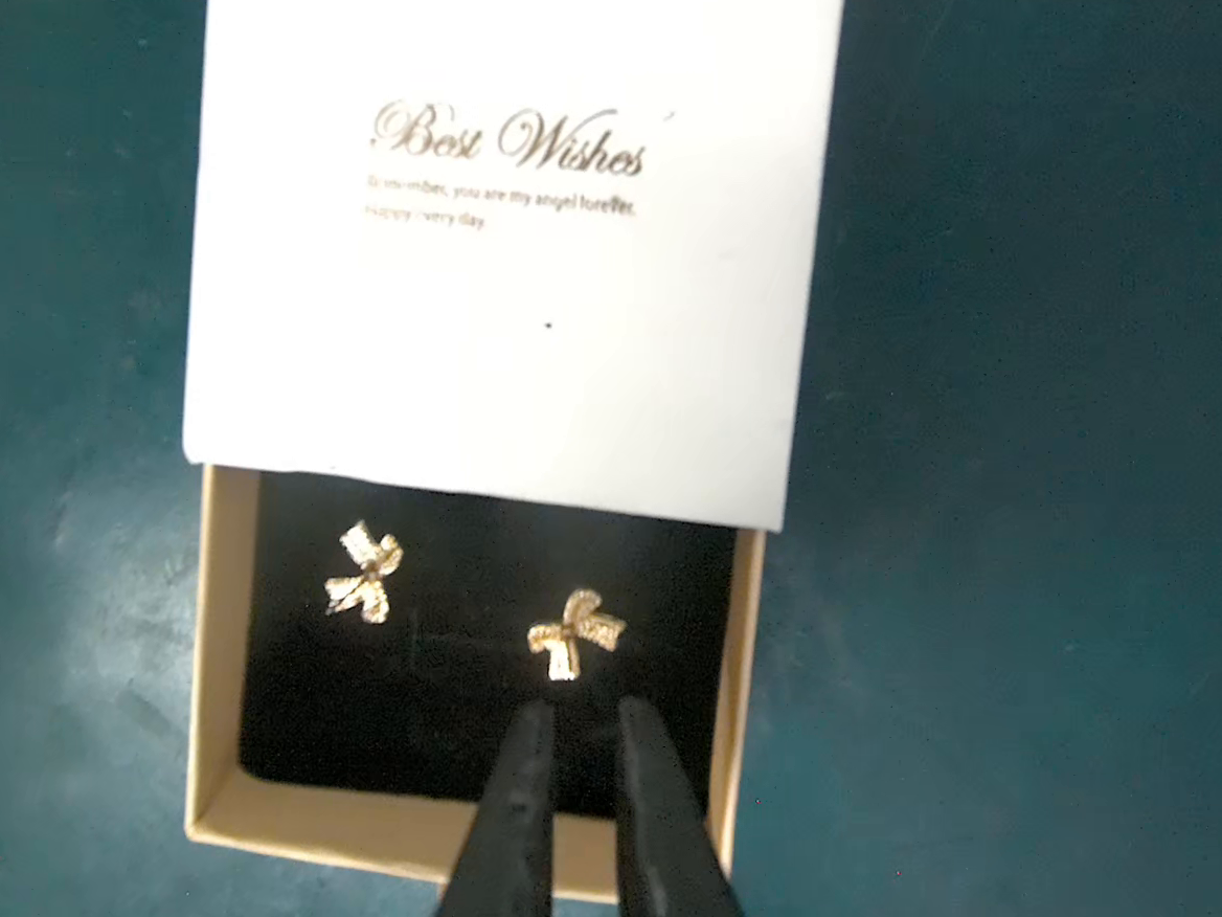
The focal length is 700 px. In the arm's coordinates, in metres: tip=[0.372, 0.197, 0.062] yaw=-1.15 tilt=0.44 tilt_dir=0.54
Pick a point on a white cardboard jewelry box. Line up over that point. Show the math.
White cardboard jewelry box: at (393, 835)
Going straight down, the gripper lands at: (571, 651)
Error right in the picture ≈ -0.030 m
Error up in the picture ≈ -0.028 m
Picture right, in the arm's axes = (cos(yaw), sin(yaw)) = (cos(-1.15), sin(-1.15)) = (0.408, -0.913)
Picture up, in the arm's axes = (-sin(yaw), cos(yaw)) = (0.913, 0.408)
Move = error right × picture right + error up × picture up = -0.030 × (0.408, -0.913) + (-0.028) × (0.913, 0.408) = (-0.038, 0.016) m
New position = tip + move = (0.372, 0.197) + (-0.038, 0.016) = (0.334, 0.213) m
Length of the move = √((-0.038)² + 0.016²) = 0.041 m
Lined up before the move (within 0.02 m)? 0.041 ≥ 0.02, so no
